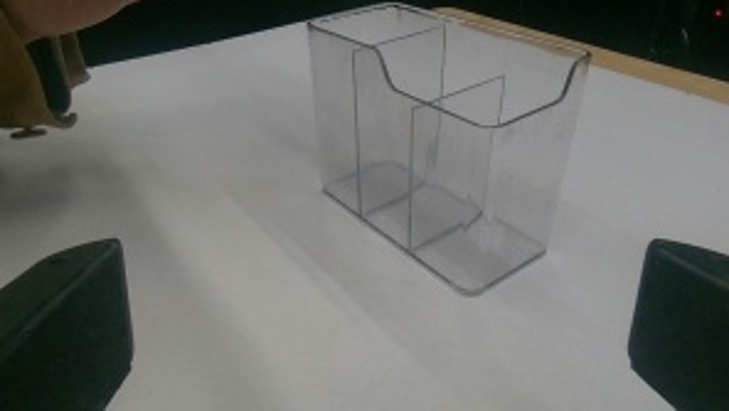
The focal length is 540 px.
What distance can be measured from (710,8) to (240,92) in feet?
6.828

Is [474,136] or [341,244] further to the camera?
[341,244]

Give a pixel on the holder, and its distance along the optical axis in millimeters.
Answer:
(449, 139), 219 millimeters

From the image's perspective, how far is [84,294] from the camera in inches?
2.61

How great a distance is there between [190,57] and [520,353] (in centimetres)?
47.4

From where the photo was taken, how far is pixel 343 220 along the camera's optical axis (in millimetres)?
306

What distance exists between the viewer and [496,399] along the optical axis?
0.672 ft

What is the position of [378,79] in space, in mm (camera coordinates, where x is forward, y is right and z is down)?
(242, 6, -56)

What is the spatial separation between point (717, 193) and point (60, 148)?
437 mm

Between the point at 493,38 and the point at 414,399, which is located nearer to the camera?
the point at 414,399

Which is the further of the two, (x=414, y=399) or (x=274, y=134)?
(x=274, y=134)

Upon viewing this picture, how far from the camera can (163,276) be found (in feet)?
0.869

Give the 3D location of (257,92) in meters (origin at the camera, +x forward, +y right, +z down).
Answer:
(0.477, -0.096, -0.101)

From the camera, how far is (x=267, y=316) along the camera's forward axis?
24.2 centimetres

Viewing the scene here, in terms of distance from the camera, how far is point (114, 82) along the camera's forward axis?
1.650 feet

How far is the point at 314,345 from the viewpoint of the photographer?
0.748 ft

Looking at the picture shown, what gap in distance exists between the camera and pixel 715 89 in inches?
19.52
